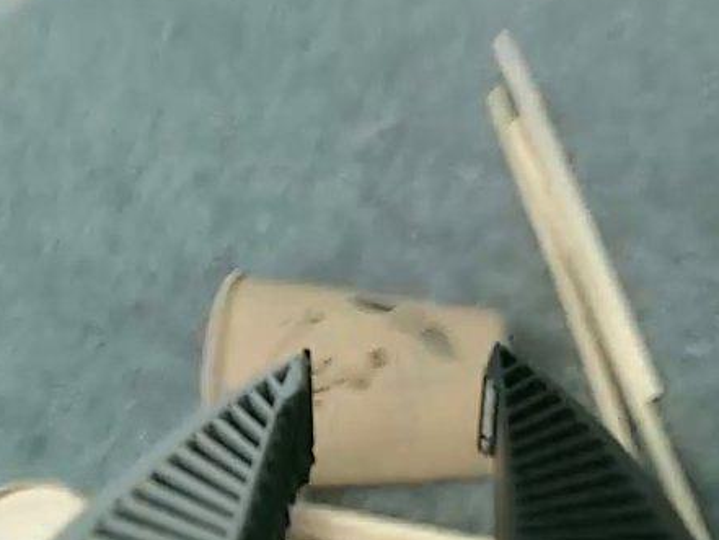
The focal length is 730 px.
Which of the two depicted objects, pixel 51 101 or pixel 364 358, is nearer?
pixel 364 358

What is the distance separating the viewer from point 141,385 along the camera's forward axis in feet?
0.919

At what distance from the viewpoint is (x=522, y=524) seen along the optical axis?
0.086 m

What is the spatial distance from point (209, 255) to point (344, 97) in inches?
3.56

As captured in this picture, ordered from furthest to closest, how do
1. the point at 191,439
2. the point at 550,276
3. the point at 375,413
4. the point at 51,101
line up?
1. the point at 51,101
2. the point at 550,276
3. the point at 375,413
4. the point at 191,439

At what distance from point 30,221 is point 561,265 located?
0.222 meters

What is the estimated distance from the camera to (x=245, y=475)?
9.7 centimetres

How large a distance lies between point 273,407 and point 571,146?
210 mm

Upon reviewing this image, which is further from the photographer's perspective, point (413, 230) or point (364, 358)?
point (413, 230)

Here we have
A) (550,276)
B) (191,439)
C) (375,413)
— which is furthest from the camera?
(550,276)

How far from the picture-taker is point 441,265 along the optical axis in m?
0.277

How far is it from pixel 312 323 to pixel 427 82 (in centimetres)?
14.6

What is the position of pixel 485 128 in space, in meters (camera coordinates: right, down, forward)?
(0.052, -0.058, 0.300)

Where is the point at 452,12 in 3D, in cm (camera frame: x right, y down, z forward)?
(4.2, -11.7, 33.1)

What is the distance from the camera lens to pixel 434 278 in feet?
0.902

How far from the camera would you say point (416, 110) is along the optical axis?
0.309 m

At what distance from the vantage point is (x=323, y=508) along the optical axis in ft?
0.793

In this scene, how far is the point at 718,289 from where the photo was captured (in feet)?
0.844

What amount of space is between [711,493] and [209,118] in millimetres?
244

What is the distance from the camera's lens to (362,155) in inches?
11.93

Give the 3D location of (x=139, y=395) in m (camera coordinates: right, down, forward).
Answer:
(-0.082, 0.046, 0.279)

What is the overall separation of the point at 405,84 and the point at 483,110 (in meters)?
0.037

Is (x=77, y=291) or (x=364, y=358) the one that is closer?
(x=364, y=358)
